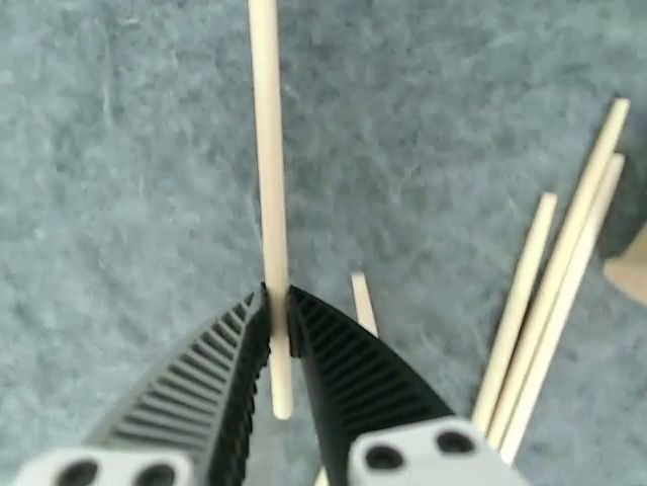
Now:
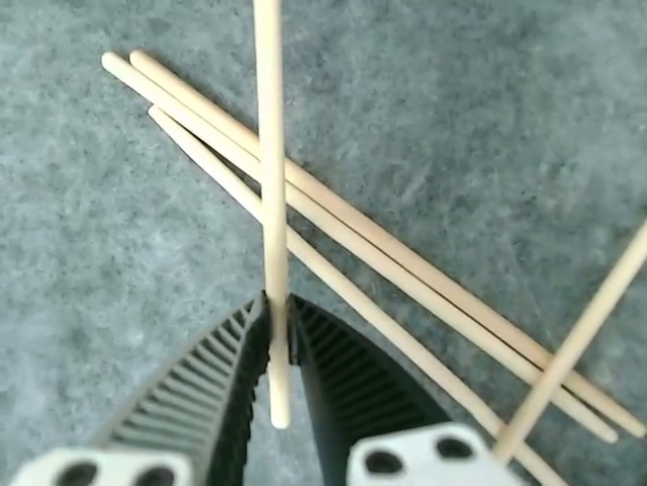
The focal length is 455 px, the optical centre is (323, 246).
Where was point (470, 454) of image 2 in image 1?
on the gripper
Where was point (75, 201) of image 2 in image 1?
out of view
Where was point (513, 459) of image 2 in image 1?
out of view
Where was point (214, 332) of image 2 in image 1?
on the gripper
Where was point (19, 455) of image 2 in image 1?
out of view
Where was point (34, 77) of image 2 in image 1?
out of view
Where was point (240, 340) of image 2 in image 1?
on the gripper
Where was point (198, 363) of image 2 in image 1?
on the gripper
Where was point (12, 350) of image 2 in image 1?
out of view
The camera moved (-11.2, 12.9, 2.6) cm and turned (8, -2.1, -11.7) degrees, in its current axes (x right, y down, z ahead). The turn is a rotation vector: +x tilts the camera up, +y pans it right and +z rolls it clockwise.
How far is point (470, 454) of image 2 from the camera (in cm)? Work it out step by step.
In image 1: it moves with the camera, so can't triangulate
Depth by eye ~ 7.4 cm
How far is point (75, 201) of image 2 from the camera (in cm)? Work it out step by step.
In image 1: out of view, so can't triangulate
Depth by eye ~ 15.3 cm
